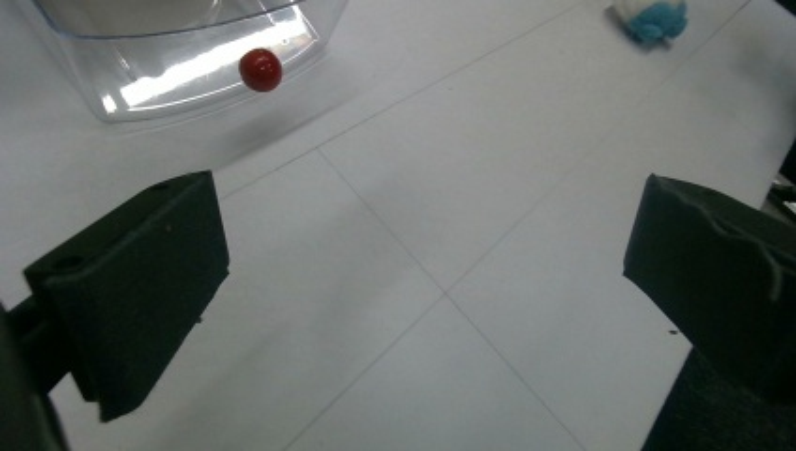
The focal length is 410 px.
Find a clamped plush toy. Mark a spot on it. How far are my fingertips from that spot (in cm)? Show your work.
Where the fingertips would meet: at (416, 208), depth ≈ 10.8 cm
Clamped plush toy: at (654, 19), depth ≈ 31.2 cm
Forward = object depth − fingertip depth = 31.2 − 10.8 = 20.4 cm
Right of the fingertips ≈ 19.3 cm
Down from the fingertips ≈ -15.4 cm
Straight-line distance = √(forward² + right² + down²) = √(20.4² + 19.3² + (-15.4)²) = 32.0 cm
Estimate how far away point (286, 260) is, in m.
0.169
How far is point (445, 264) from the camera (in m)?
0.191
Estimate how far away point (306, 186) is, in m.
0.187
